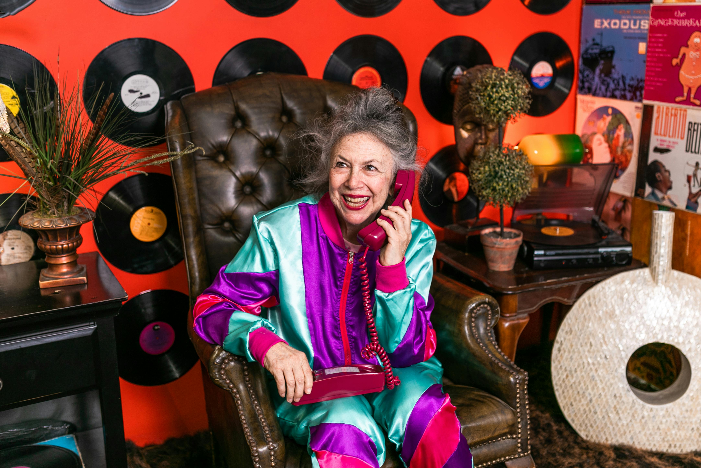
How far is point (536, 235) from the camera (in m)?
2.311
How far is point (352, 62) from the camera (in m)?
2.396
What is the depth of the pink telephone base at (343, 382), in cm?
149.7
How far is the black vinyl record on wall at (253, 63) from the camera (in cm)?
219.7
